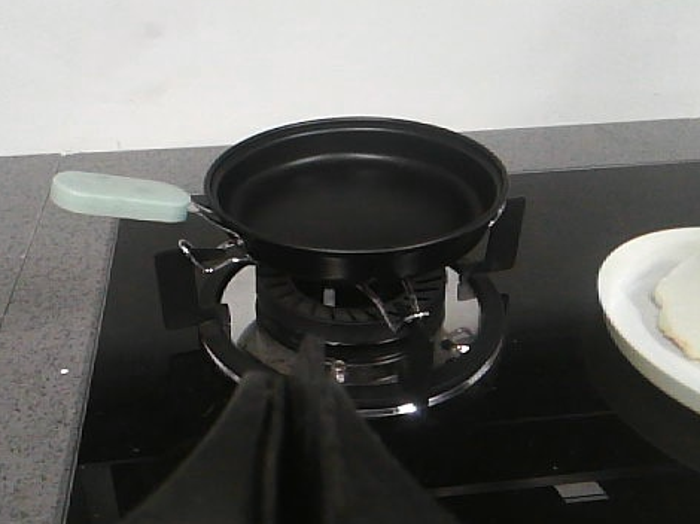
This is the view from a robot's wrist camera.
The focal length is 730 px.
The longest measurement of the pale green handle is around 6.4 cm.
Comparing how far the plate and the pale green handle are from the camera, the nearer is the pale green handle.
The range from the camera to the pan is 43.5 cm.
